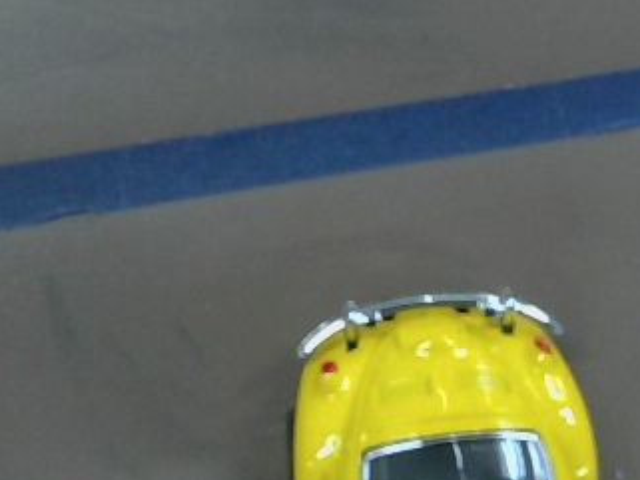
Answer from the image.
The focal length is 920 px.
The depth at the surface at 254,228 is 15.5 cm.
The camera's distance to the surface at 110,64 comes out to 15.4 cm.
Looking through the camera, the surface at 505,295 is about 15.7 cm away.
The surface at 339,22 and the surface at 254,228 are 3.7 cm apart.
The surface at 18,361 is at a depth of 15.3 cm.
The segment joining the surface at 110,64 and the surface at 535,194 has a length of 7.4 cm.
